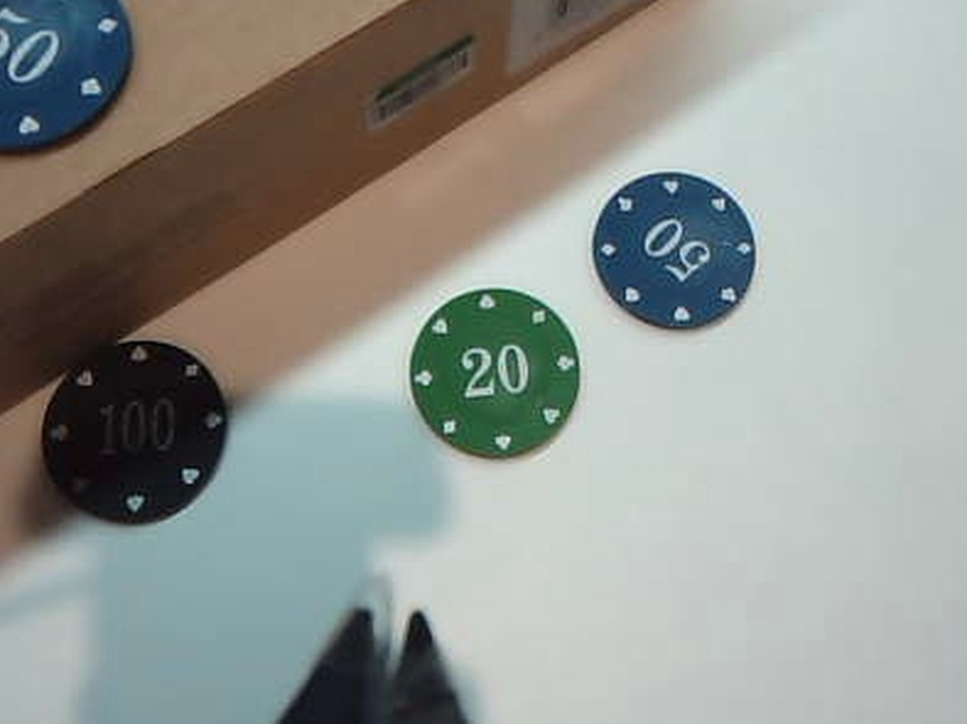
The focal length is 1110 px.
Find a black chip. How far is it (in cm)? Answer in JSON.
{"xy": [136, 418], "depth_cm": 24.5}
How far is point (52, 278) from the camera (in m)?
0.21
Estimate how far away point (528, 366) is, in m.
0.25
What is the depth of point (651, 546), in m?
0.24
